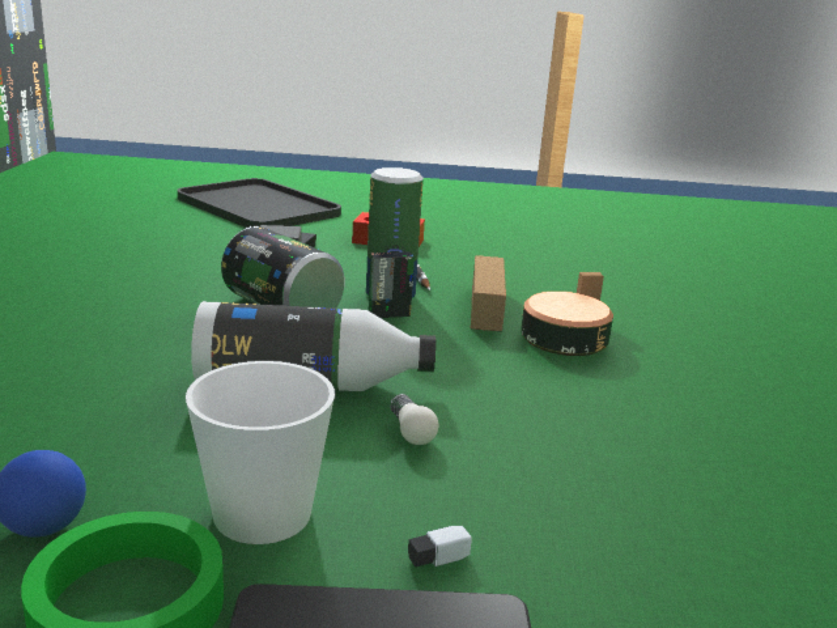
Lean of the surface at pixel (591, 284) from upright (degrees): 0
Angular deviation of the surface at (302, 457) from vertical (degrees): 9
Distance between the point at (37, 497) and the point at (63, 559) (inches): 1.6
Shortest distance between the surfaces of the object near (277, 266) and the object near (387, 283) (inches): 1.1
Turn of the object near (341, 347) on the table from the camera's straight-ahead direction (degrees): 87
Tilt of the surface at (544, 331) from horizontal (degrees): 90
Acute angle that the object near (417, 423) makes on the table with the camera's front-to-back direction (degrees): 27
